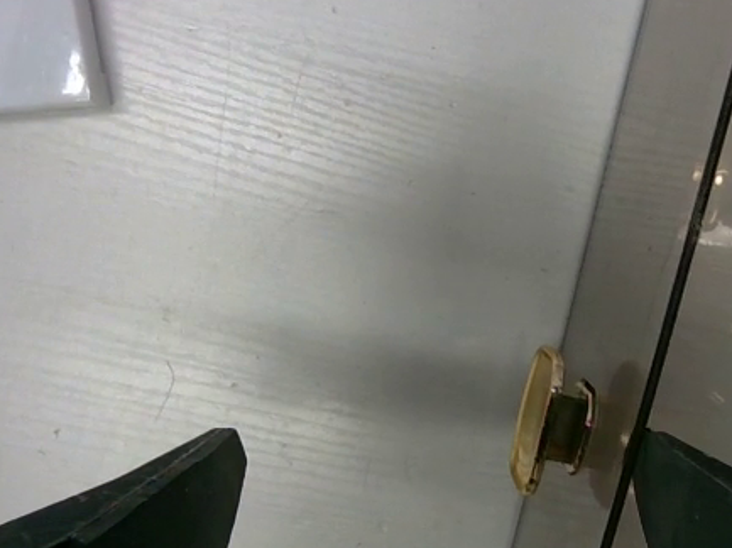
sideways alignment to the grey drawer at pixel (712, 251) - Right by 0.087 m
the grey drawer at pixel (712, 251) distance along gripper axis - 0.079 m
